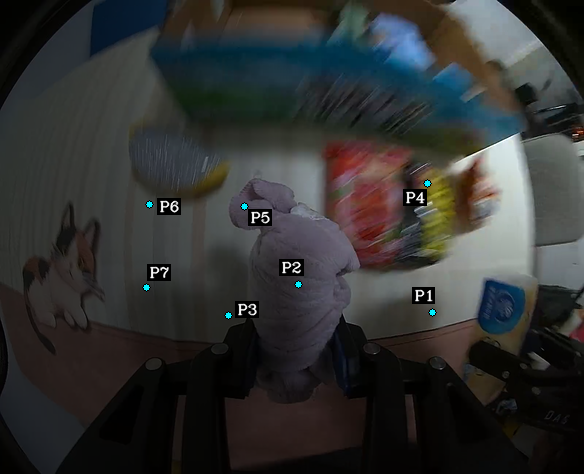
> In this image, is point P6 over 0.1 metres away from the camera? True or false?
true
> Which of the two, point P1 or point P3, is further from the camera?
point P1
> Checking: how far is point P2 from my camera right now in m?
0.081 metres
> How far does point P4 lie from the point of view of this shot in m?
0.193 metres
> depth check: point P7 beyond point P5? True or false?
true
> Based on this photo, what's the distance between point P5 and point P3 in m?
0.141 metres
